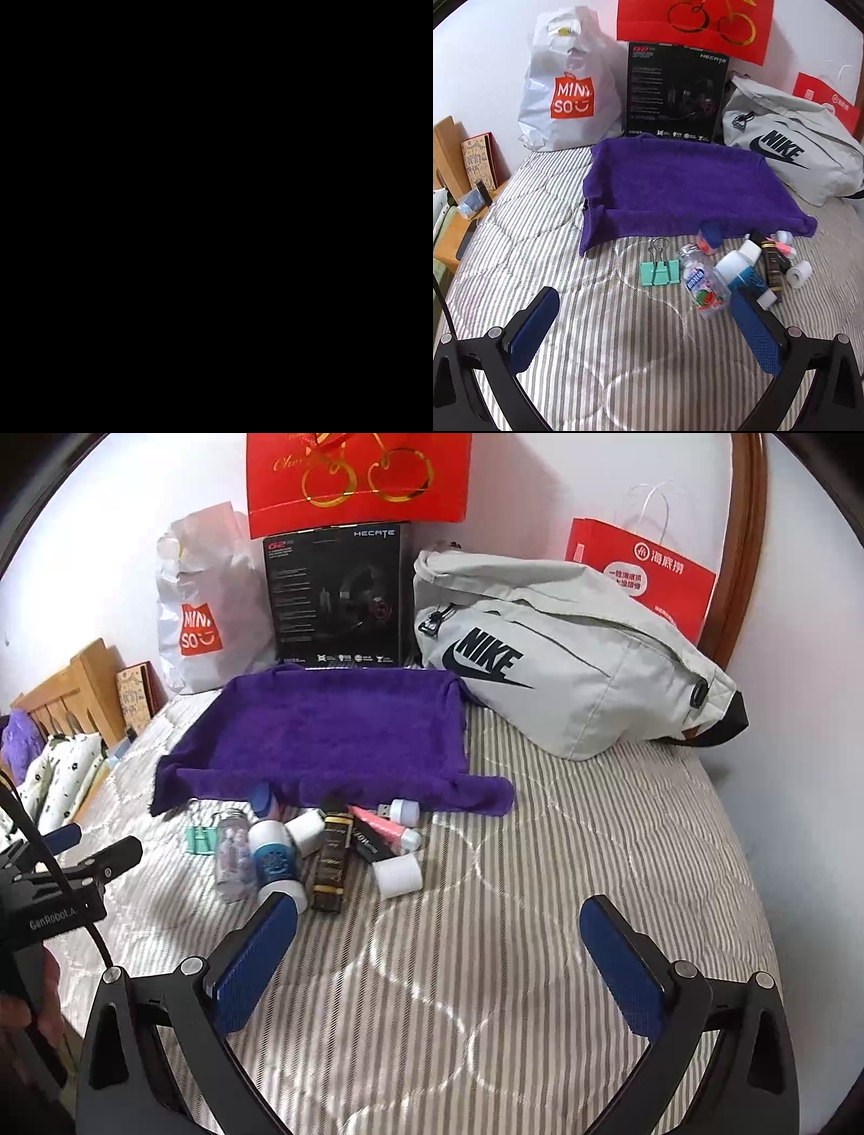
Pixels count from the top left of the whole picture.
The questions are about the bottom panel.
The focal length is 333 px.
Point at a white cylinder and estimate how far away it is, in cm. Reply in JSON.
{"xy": [399, 876], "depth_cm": 23.3}
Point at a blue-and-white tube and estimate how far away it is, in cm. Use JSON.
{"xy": [275, 860], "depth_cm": 22.4}
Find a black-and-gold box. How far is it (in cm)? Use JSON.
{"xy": [331, 866], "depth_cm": 24.2}
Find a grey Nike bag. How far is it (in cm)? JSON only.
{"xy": [562, 650], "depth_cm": 29.8}
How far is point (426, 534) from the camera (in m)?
0.391
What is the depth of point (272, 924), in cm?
8.7
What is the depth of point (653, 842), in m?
0.291
